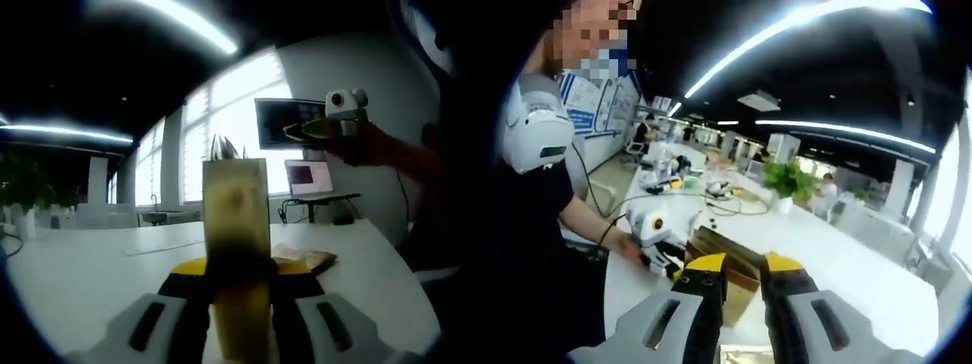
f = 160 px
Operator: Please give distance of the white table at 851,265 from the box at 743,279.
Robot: Approximately 2.0ft
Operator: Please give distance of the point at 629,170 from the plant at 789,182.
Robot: Approximately 12.8ft
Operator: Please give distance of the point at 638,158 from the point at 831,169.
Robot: Approximately 19.0ft
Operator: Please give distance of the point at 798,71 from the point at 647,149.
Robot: Approximately 11.6ft
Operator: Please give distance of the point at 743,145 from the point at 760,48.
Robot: Approximately 11.9ft
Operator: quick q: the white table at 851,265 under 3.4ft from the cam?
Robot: Yes
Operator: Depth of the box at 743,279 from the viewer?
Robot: Approximately 0.6ft
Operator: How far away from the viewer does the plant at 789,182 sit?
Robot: Approximately 2.9ft
